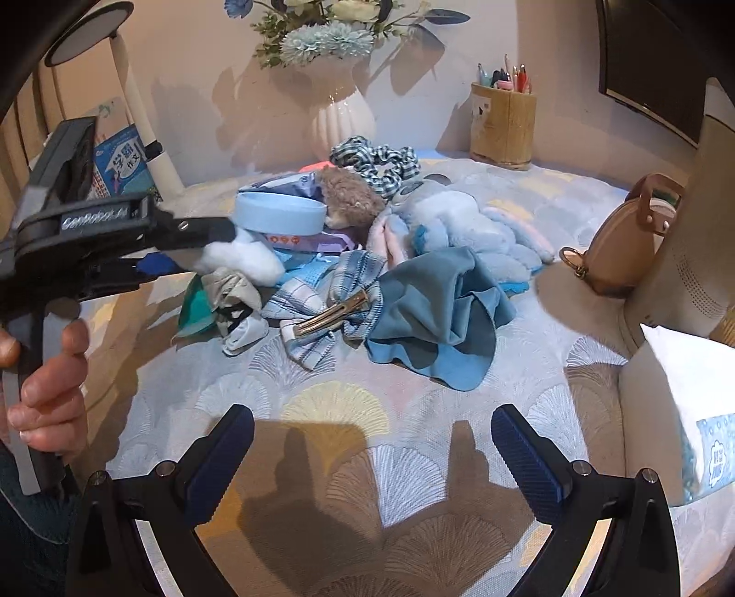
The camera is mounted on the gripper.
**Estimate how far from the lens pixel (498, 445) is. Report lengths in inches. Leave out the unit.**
3.8

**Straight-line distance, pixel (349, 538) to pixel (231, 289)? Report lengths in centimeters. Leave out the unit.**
14.7

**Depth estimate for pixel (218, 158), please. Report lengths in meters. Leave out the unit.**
0.407

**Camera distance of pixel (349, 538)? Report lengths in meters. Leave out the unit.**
0.103

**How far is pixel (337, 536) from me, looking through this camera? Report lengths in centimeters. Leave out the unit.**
10.4

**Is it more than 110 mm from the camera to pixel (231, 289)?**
yep

